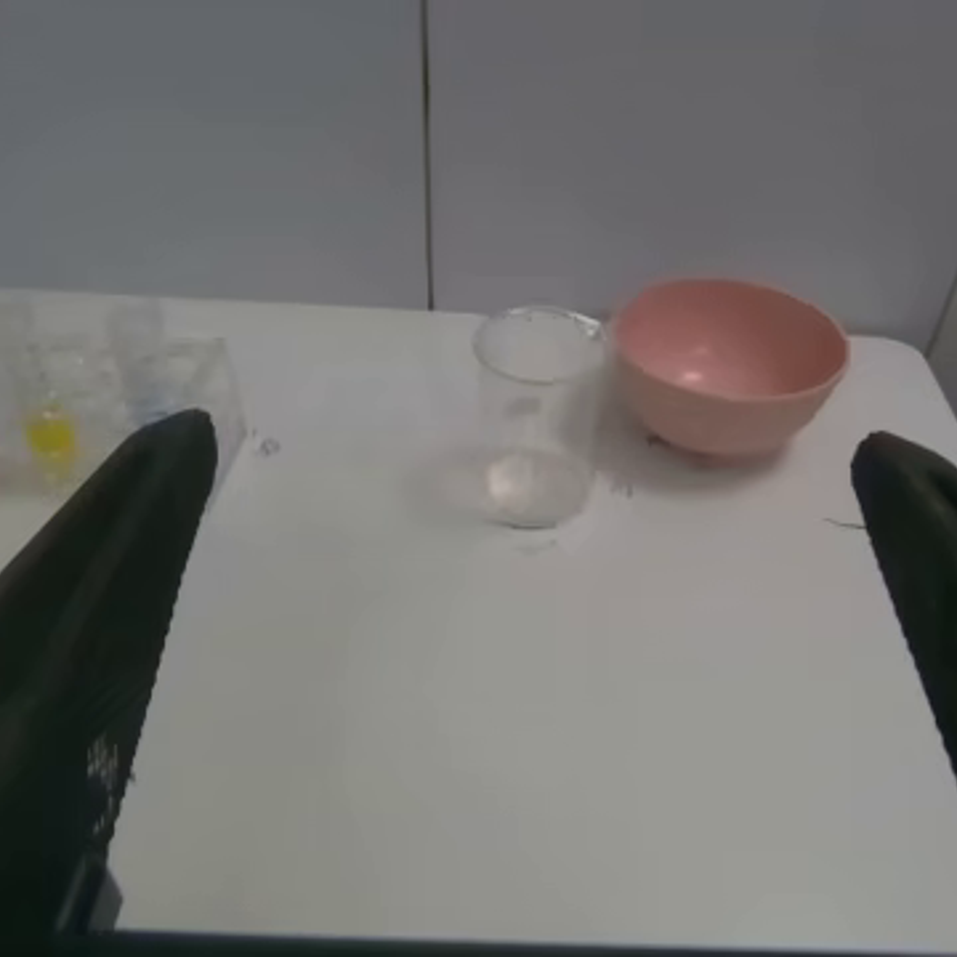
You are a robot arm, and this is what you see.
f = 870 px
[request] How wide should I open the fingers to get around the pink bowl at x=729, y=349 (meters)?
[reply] 0.146 meters wide.
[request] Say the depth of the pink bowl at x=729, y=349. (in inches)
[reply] It's about 23.8 inches away.
